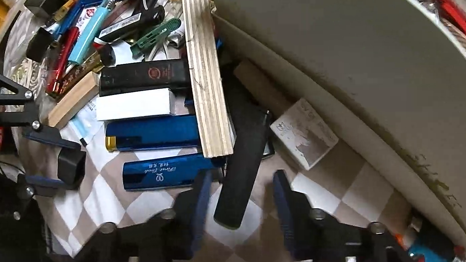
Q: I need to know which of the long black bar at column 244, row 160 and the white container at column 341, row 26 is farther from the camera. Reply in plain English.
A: From the camera's viewpoint, the farther of the long black bar at column 244, row 160 and the white container at column 341, row 26 is the long black bar.
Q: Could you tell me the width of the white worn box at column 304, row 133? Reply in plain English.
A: The width of the white worn box at column 304, row 133 is 0.039 meters.
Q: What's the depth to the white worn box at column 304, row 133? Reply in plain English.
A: The white worn box at column 304, row 133 sits 0.129 meters from the camera.
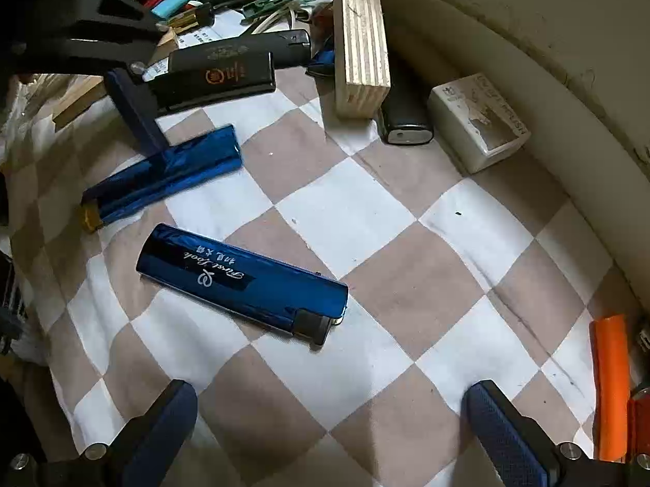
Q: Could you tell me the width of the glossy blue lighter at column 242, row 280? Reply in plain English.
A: The width of the glossy blue lighter at column 242, row 280 is 0.024 meters.
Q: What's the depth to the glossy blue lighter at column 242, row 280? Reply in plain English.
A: The glossy blue lighter at column 242, row 280 sits 0.115 meters from the camera.
